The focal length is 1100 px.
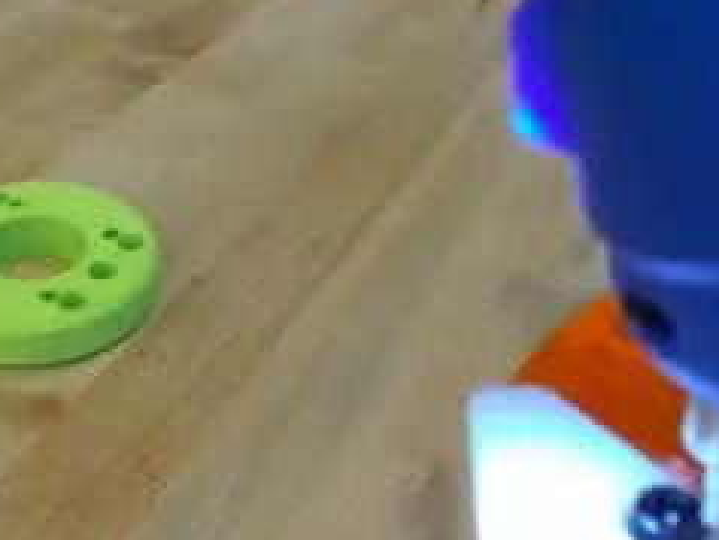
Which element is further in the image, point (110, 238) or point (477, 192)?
point (477, 192)

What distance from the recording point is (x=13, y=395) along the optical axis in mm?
378

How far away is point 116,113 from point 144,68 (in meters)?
0.047

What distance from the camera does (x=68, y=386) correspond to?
15.05 inches

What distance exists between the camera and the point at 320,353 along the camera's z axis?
407mm

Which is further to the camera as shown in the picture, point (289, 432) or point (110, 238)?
point (110, 238)

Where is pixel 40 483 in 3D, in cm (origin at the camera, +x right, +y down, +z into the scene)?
(-9.8, 6.6, 35.0)

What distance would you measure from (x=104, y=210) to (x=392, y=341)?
121mm

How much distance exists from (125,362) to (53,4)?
0.922 feet

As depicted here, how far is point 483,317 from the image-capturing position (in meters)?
0.431

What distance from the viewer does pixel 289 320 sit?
41.9cm

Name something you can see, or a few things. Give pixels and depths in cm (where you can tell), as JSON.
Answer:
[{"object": "screw", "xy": [668, 517]}, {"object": "pale wood table", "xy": [226, 95], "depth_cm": 54.3}, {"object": "lime-green disc", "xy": [31, 268], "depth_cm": 42.3}]

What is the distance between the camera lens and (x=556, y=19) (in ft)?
0.295

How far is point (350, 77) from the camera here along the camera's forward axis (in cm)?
57.0

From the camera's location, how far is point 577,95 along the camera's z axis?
90mm

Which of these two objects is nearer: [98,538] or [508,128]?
[98,538]

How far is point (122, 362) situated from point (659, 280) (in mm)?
321

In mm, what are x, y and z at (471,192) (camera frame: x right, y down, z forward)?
(51, -35, 499)
